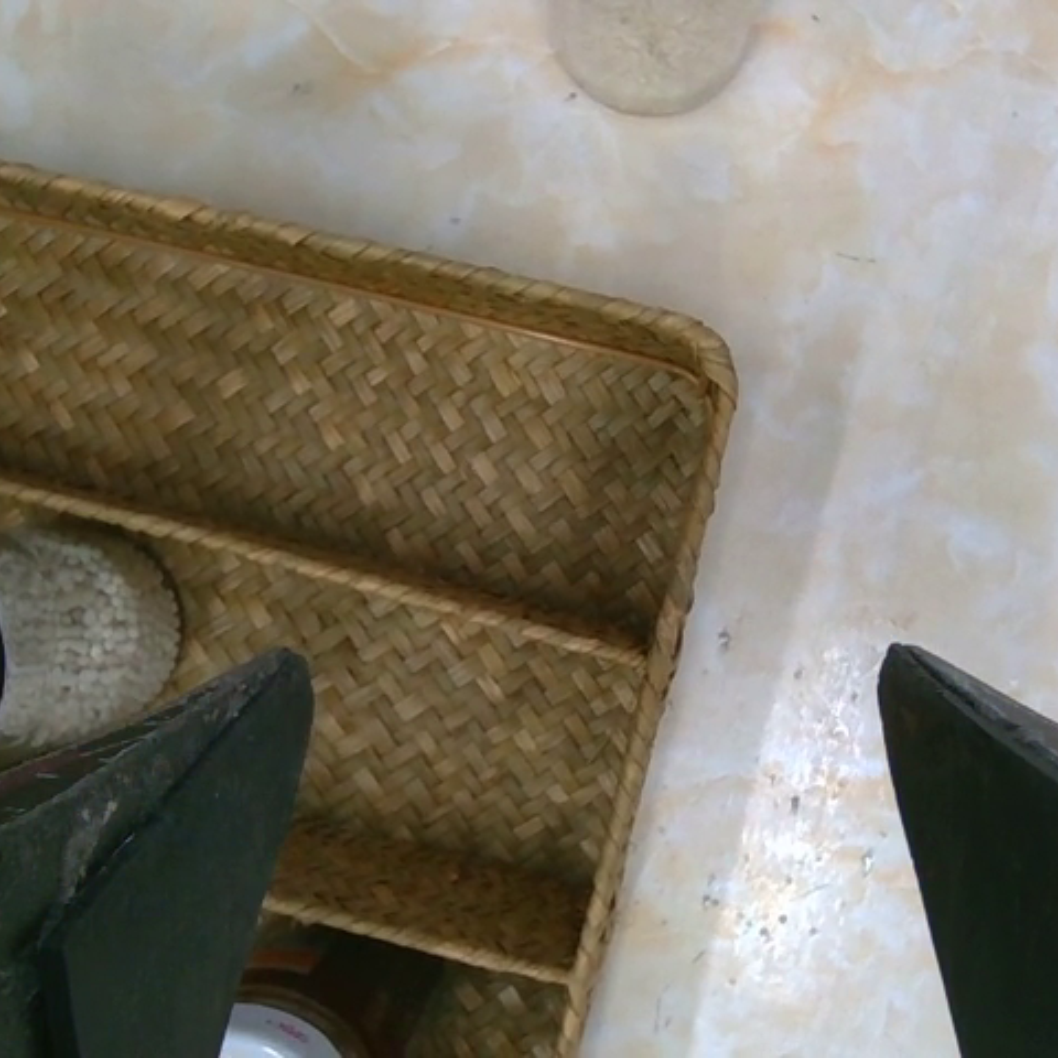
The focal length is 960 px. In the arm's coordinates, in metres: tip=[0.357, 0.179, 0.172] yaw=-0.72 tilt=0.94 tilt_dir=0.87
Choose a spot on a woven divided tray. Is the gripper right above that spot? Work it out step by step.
Woven divided tray: pixel (395, 439)
Where the gripper would land: (606, 641)
Gap right in the image ≈ -0.069 m
Gap up in the image ≈ 0.061 m
Image right, in the arm's axes = (cos(yaw), sin(yaw)) = (cos(-0.72), sin(-0.72)) = (0.752, -0.659)
Image up, in the arm's axes = (-sin(yaw), cos(yaw)) = (0.659, 0.752)
Move = gap right × image right + gap up × image up = -0.069 × (0.752, -0.659) + 0.061 × (0.659, 0.752) = (-0.012, 0.091) m
Goal = tip + move = (0.357, 0.179) + (-0.012, 0.091) = (0.345, 0.270) m
Length of the move = √((-0.012)² + 0.091²) = 0.092 m
Lined up (within 0.02 m)? 0.092 ≥ 0.02, so no
